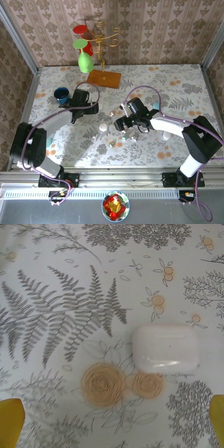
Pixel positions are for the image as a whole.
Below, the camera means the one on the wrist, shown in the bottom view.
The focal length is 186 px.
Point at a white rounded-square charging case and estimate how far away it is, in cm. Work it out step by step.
Position in the image: (164, 348)
Edge pixels: (132, 349), (198, 349)
Apparent span = 198 - 132 = 66 px
Real span ≈ 5.9 cm
Depth = focal length * real span / apparent span = 186 * 5.9 / 66 = 16.6 cm
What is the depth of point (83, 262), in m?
0.193
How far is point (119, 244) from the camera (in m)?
0.200
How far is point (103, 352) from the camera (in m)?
0.175
